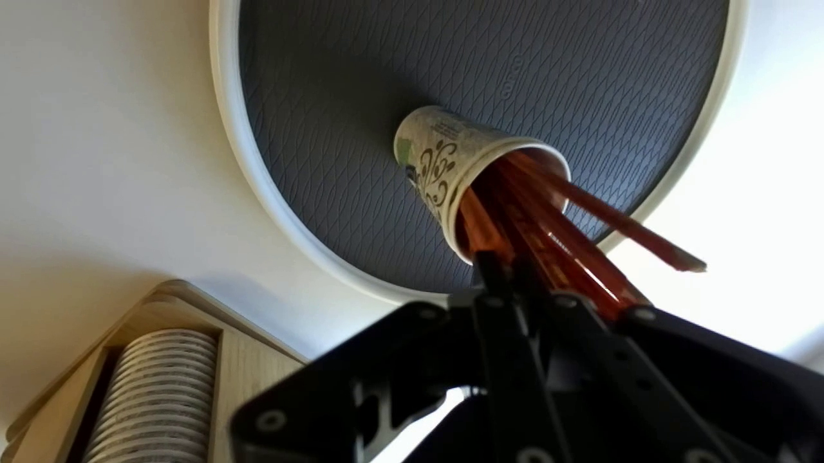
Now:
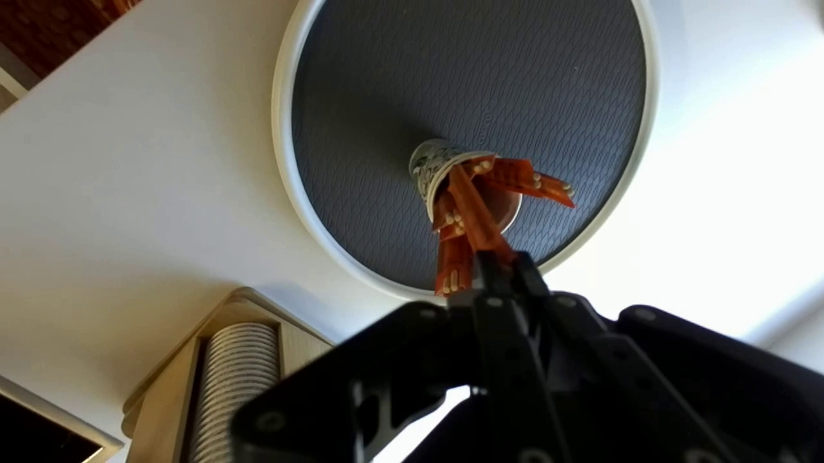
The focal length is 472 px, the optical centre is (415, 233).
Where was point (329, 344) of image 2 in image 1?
[292, 357]
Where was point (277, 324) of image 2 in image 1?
[218, 331]
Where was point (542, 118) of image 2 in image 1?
[588, 69]
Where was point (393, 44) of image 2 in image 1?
out of view
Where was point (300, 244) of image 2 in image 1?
[254, 224]
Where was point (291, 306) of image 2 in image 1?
[242, 306]
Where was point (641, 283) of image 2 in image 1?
[678, 289]
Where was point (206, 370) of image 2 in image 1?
[108, 399]
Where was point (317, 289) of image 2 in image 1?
[277, 285]
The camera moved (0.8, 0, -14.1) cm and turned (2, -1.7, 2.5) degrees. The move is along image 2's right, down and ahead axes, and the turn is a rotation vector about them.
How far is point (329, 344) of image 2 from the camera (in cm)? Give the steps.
Same point in image 1: (292, 357)
Lens distortion: small
Corrected for the turn = (292, 357) rotated by (-2, 1.7, -2.5) degrees = (312, 379)
Disparity in y = 379 - 344 = 35 px
Pixels from centre = 379 - 233 = 146 px
Depth = (focal length * move down - pixels from centre * move ahead) / disparity = (472 * 0 - 146 * (-14.1)) / 35 = (0 - (-2058.6)) / 35 = 2058.6 / 35 = 58.8 cm
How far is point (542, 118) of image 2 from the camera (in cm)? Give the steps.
Same point in image 1: (588, 69)
Lens distortion: small
Corrected for the turn = (588, 69) rotated by (-2, 1.7, -2.5) degrees = (595, 78)
Disparity in x = 595 - 542 = 53 px
Pixels from centre = 595 - 415 = 180 px
Depth = (focal length * move right - pixels from centre * move ahead) / disparity = (472 * 0.8 - 180 * (-14.1)) / 53 = (377.6 - (-2538)) / 53 = 2915.6 / 53 = 55.0 cm
